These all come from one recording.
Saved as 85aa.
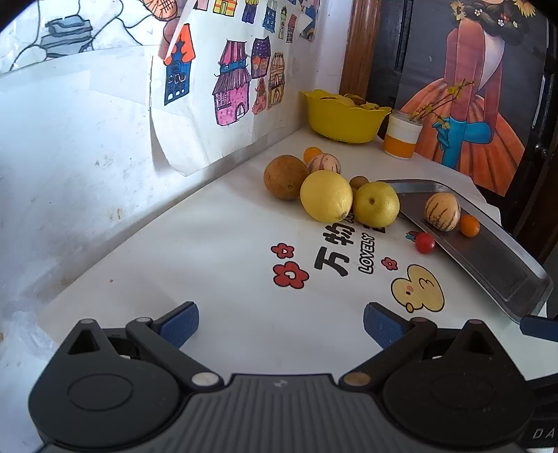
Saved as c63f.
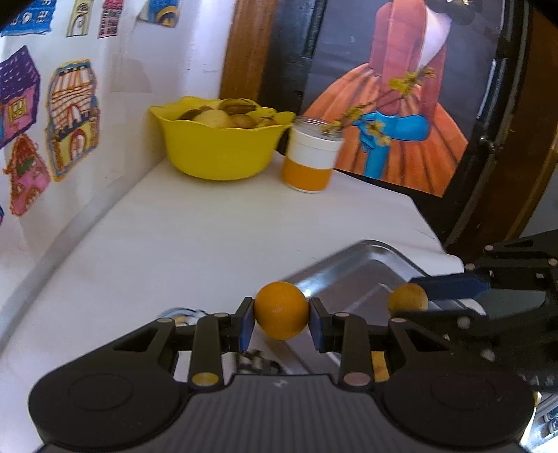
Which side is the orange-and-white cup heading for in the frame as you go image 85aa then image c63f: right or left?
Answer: Left.
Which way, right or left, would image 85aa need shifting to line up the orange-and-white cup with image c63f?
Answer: Left.
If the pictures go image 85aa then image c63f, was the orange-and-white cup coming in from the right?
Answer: Yes.
